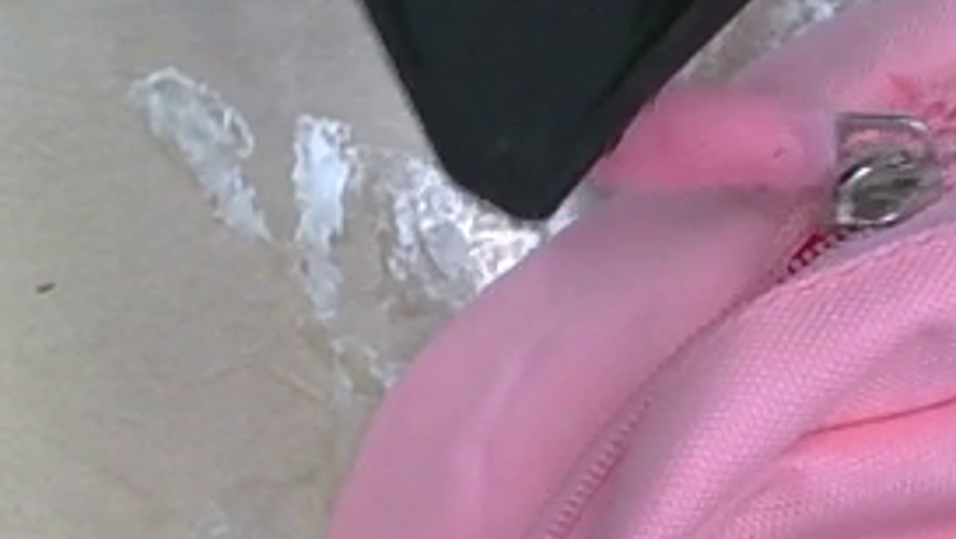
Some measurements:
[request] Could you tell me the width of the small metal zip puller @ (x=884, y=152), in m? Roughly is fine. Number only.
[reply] 0.01
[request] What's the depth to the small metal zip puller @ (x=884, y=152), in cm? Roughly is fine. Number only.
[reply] 15
